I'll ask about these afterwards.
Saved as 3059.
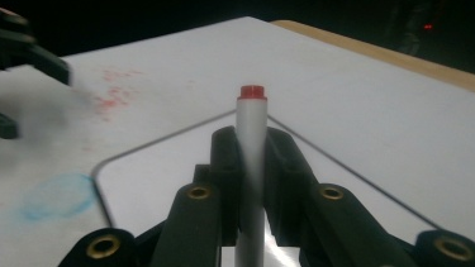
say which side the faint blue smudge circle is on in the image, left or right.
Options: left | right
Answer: left
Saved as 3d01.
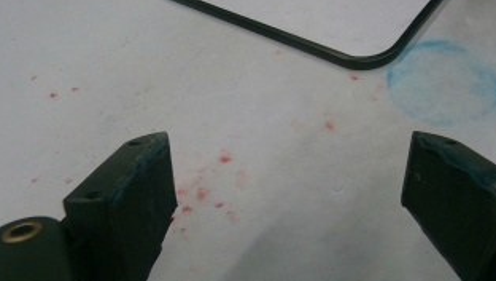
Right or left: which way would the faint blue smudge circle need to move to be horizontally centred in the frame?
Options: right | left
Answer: left
